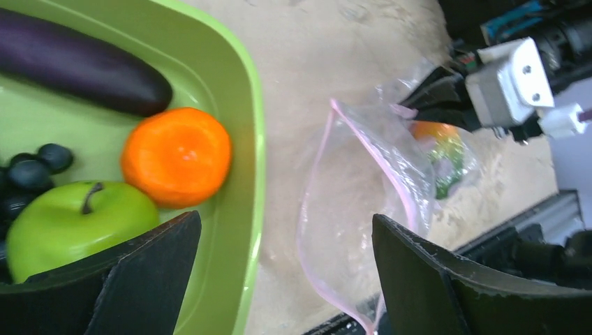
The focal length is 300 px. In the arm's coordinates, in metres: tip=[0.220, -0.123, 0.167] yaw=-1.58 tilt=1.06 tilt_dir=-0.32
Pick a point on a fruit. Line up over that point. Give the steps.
Fruit: pixel (87, 216)
Spot straight below the gripper: (216, 214)
Offset right in the picture ≈ -0.090 m
Offset up in the picture ≈ 0.000 m
Picture right, in the arm's axes = (cos(yaw), sin(yaw)) = (cos(-1.58), sin(-1.58)) = (-0.009, -1.000)
Picture up, in the arm's axes = (-sin(yaw), cos(yaw)) = (1.000, -0.009)
Move = offset right × picture right + offset up × picture up = -0.090 × (-0.009, -1.000) + 0.000 × (1.000, -0.009) = (0.001, 0.090) m
New position = tip + move = (0.220, -0.123) + (0.001, 0.090) = (0.221, -0.033) m
Distance to move = √(0.001² + 0.090²) = 0.090 m
Already lined up (within 0.02 m)? 0.090 ≥ 0.02, so no
